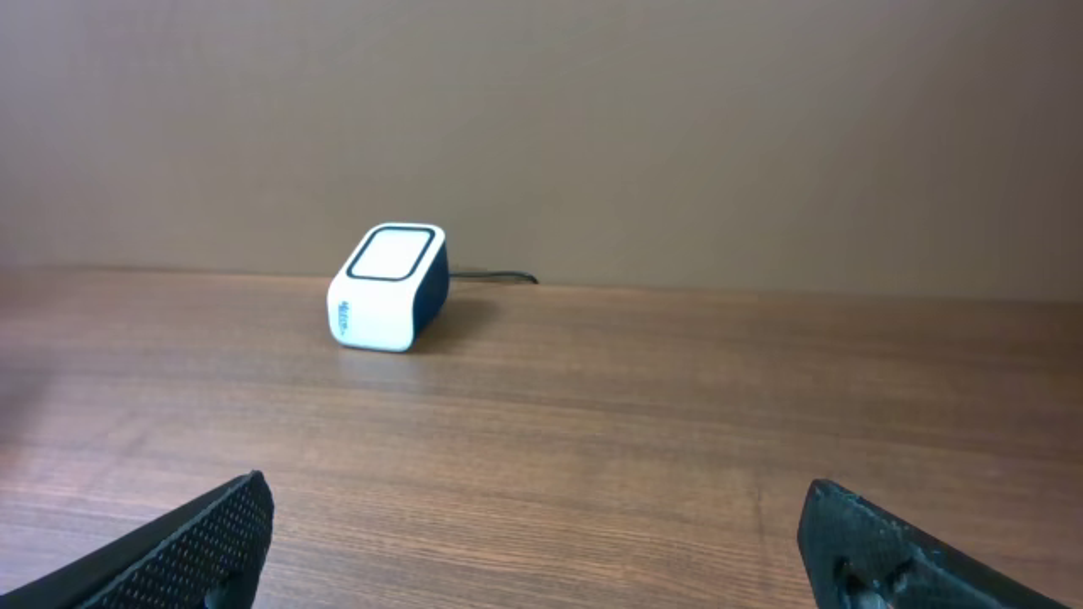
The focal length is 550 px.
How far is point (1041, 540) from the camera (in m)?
0.298
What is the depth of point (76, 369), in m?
0.512
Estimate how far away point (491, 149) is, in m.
0.585
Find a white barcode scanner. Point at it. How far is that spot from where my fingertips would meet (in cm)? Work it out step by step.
Where the fingertips would meet: pixel (535, 504), depth ≈ 9.5 cm
White barcode scanner: pixel (390, 285), depth ≈ 50.1 cm
Forward = object depth − fingertip depth = 50.1 − 9.5 = 40.6 cm
Right of the fingertips ≈ -13.3 cm
Down from the fingertips ≈ -5.1 cm
Straight-line distance = √(forward² + right² + down²) = √(40.6² + (-13.3)² + (-5.1)²) = 43.0 cm
